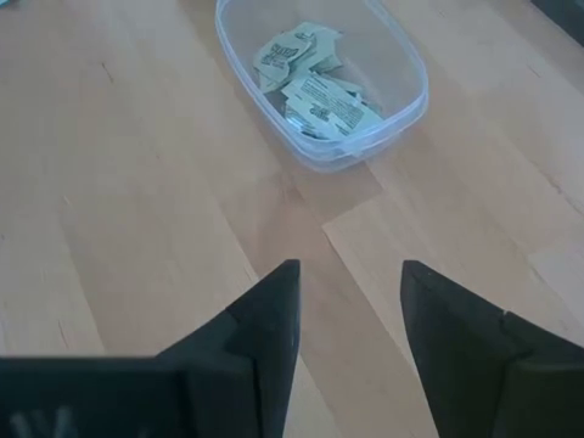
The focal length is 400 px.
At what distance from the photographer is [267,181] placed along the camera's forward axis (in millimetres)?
256

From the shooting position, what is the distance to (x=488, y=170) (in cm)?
24.8

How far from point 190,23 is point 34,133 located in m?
0.141

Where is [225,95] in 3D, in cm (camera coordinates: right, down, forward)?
(-4.7, -8.8, 28.6)

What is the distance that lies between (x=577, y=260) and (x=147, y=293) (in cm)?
25.0

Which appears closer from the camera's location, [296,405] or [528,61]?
[296,405]

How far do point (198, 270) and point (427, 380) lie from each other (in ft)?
0.565

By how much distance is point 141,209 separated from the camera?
0.834 ft

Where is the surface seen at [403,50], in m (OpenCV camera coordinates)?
(0.077, -0.116, 0.267)

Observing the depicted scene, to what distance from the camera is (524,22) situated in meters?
0.294

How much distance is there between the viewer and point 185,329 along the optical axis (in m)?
0.222

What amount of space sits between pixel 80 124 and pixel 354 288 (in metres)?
0.220

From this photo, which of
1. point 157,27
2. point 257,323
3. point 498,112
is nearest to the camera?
point 257,323

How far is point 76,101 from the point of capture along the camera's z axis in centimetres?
29.2

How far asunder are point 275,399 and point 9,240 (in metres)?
0.249

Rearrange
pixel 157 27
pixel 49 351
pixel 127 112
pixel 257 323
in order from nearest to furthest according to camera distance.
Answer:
pixel 257 323
pixel 49 351
pixel 127 112
pixel 157 27

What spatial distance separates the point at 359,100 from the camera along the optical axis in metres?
0.265

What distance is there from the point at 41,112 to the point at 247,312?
0.291m

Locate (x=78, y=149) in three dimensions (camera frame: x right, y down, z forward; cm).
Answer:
(-14.5, -4.8, 27.6)

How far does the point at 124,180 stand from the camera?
0.264m

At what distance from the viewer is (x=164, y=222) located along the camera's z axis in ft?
0.820

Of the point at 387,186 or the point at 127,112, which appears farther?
the point at 127,112

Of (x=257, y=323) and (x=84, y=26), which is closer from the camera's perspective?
(x=257, y=323)
